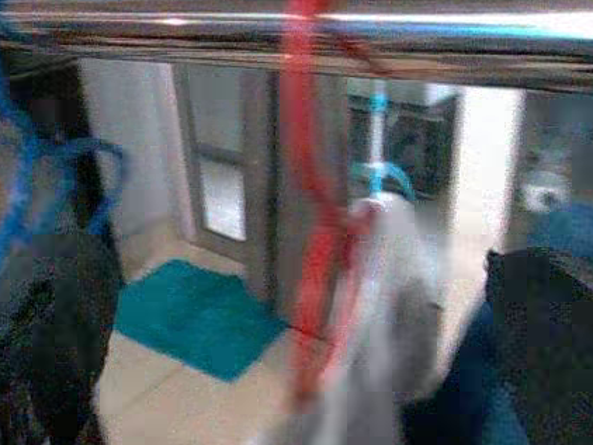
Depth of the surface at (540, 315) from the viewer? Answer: 0.090 m
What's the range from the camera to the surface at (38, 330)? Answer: 0.069 m
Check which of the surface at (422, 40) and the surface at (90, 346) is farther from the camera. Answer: The surface at (422, 40)
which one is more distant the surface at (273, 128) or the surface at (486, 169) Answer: The surface at (273, 128)
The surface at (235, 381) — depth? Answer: 1.180 m
